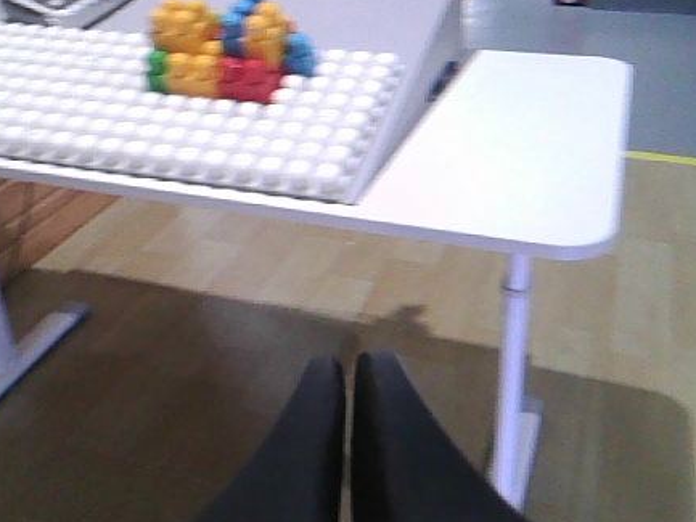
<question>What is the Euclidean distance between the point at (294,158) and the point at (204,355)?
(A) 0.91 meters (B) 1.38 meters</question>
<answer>A</answer>
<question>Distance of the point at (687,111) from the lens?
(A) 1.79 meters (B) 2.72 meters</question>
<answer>B</answer>
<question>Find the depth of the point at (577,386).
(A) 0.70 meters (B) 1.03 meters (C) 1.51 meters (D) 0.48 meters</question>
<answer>C</answer>
